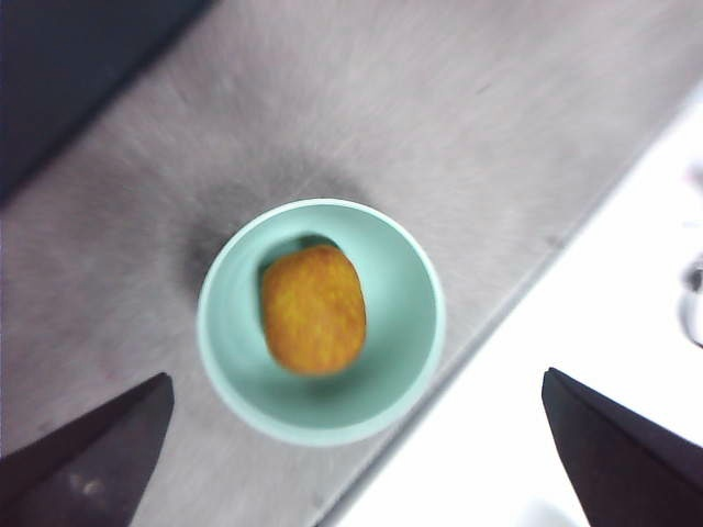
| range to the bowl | 264 mm |
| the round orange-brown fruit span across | 53 mm |
